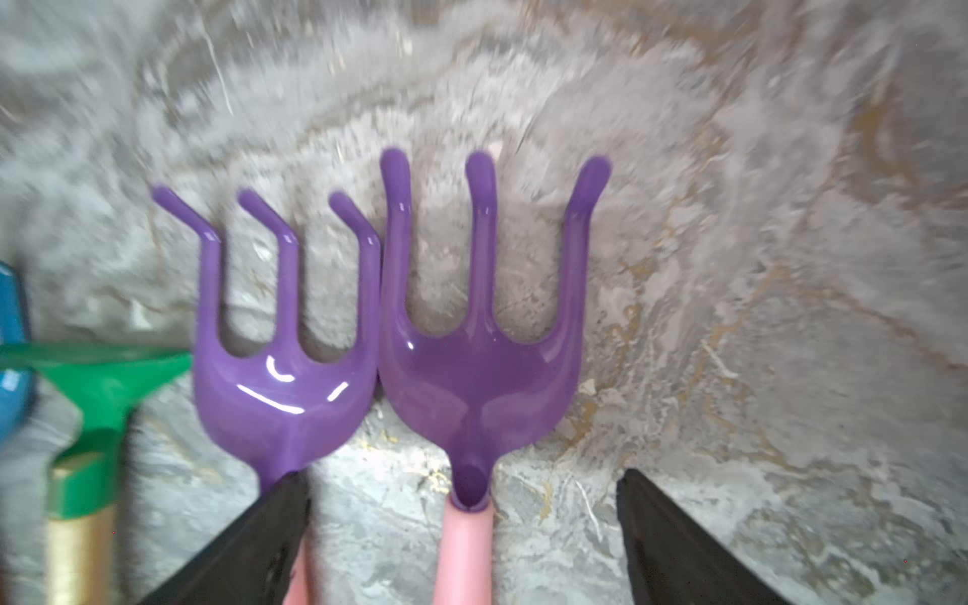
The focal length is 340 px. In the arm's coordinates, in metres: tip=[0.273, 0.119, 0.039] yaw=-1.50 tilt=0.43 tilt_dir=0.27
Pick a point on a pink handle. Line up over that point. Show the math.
Pink handle: pixel (462, 538)
Where the gripper would land: (472, 450)
Error right in the picture: about -0.003 m
Error up in the picture: about -0.025 m
Picture right, in the arm's axes = (cos(yaw), sin(yaw)) = (cos(-1.50), sin(-1.50)) = (0.071, -0.997)
Picture up, in the arm's axes = (-sin(yaw), cos(yaw)) = (0.997, 0.071)
Move = error right * picture right + error up * picture up = -0.003 * (0.071, -0.997) + (-0.025) * (0.997, 0.071) = (-0.025, 0.001) m
Goal = tip + move = (0.273, 0.119) + (-0.025, 0.001) = (0.248, 0.120) m
Length of the move = sqrt((-0.025)^2 + 0.001^2) = 0.025 m
Already lined up (within 0.02 m)? 0.025 >= 0.02, so no
